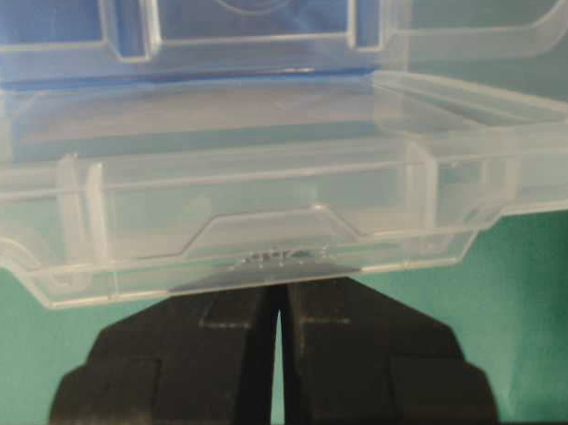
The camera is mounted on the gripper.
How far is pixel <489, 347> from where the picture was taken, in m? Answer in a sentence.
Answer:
Looking through the camera, pixel <489, 347> is about 0.293 meters away.
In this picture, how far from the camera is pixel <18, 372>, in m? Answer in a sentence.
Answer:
Pixel <18, 372> appears at a camera distance of 0.268 meters.
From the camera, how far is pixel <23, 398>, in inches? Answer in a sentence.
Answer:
Looking through the camera, pixel <23, 398> is about 10.7 inches away.
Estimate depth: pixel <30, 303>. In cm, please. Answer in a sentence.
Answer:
From where the picture was taken, pixel <30, 303> is about 26.0 centimeters away.
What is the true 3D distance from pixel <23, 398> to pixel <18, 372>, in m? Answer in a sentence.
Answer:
Going straight from pixel <23, 398> to pixel <18, 372> covers 0.014 meters.
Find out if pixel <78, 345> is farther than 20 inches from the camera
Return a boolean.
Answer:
False
